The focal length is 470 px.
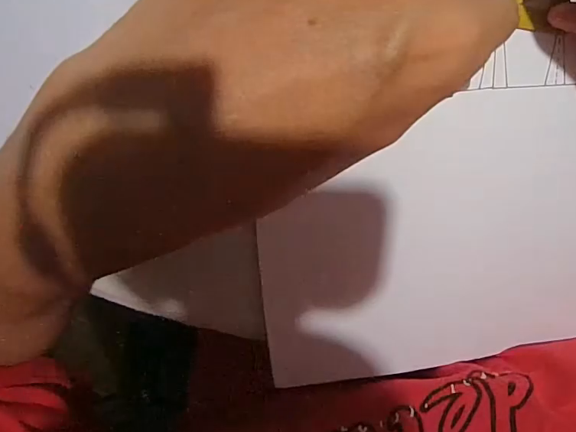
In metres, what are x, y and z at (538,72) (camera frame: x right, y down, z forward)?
(0.111, -0.061, 0.181)

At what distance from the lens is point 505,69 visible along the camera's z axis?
0.593 ft

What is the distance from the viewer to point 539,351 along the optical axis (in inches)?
9.78

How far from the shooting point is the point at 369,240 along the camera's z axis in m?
0.215

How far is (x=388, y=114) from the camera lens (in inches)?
4.17

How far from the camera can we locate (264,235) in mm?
211

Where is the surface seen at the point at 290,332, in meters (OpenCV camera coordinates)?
(0.000, 0.059, 0.235)

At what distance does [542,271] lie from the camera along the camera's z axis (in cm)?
22.9

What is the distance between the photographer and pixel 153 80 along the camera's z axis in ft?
0.317

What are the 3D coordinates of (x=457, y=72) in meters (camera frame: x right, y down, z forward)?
(0.040, -0.034, 0.104)

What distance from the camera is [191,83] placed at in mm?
97

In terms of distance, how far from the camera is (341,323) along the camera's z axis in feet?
0.773
